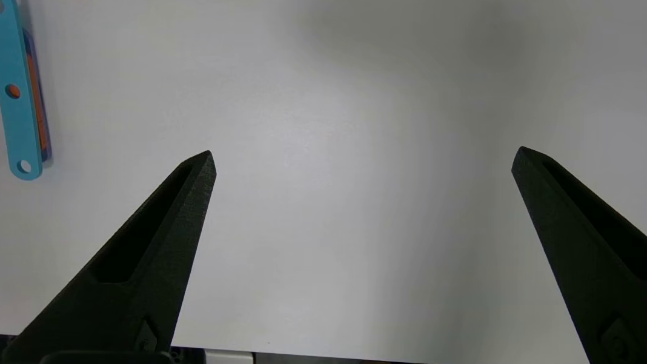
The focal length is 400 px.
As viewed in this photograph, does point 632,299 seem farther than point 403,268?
No

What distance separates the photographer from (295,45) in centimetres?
24.3

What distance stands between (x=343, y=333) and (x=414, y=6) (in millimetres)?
247

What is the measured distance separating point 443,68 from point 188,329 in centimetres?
28.0

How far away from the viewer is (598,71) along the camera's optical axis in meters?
0.24

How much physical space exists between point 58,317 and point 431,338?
29.9cm

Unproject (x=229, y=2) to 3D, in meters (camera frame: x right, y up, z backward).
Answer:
(-0.056, 0.108, -0.237)

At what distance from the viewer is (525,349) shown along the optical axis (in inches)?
12.50

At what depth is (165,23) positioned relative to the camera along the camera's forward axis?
243mm

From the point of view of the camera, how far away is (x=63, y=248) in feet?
0.99

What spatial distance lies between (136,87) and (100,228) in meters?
0.11

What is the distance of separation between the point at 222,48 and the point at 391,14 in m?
0.11

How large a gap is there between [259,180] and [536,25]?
20.1 centimetres

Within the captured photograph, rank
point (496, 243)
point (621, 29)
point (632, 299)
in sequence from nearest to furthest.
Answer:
point (632, 299) < point (621, 29) < point (496, 243)

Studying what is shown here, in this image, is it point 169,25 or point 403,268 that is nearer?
point 169,25

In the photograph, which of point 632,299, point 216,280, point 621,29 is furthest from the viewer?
point 216,280

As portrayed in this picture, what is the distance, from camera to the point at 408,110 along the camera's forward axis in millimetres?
254

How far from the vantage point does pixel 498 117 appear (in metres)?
0.25

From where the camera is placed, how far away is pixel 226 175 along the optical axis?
0.28 meters

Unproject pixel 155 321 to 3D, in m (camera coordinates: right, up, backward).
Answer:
(-0.035, -0.030, -0.085)

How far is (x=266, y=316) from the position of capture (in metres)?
0.32

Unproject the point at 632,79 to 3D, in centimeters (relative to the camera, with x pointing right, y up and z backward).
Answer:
(19.4, 6.5, -23.9)

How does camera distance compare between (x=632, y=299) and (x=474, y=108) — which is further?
(x=474, y=108)
